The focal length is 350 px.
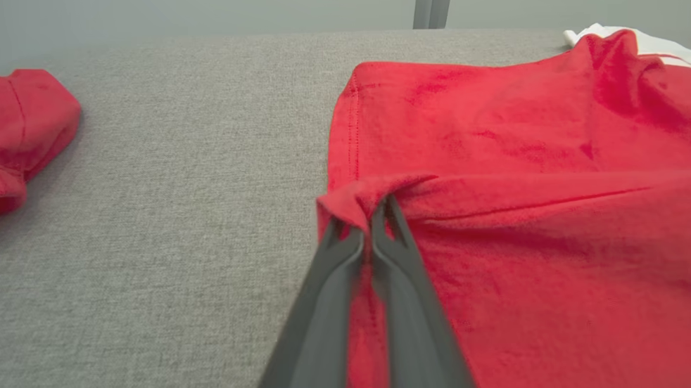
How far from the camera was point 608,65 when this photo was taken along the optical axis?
0.218m

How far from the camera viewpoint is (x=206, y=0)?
0.571 metres

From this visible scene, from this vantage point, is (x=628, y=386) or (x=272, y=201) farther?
(x=272, y=201)

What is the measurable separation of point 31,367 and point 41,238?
0.063 m

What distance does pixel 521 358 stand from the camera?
119 millimetres

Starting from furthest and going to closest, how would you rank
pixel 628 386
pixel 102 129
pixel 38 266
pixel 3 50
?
pixel 3 50 > pixel 102 129 > pixel 38 266 > pixel 628 386

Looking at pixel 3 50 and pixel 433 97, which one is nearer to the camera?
pixel 433 97

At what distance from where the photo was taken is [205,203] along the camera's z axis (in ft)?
0.576

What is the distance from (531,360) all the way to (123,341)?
0.151m

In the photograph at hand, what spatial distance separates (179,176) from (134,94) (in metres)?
0.109

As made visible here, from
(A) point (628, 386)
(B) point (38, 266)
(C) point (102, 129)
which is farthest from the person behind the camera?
(C) point (102, 129)

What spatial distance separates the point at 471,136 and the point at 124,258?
0.183 m

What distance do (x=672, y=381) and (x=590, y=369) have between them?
1.28 inches

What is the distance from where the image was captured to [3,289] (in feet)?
0.482

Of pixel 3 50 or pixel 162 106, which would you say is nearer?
pixel 162 106

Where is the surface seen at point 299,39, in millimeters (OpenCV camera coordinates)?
(-44, -149, 325)

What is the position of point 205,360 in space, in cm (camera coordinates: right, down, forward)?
(-5.2, 6.2, 12.9)

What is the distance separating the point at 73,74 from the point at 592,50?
1.316 feet

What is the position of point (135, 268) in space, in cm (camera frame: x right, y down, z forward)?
(-9.2, 3.3, 15.3)

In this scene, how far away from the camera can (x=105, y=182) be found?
0.187 metres

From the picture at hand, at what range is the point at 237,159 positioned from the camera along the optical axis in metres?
0.196

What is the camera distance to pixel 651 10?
2.103ft

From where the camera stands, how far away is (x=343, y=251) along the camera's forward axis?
80mm
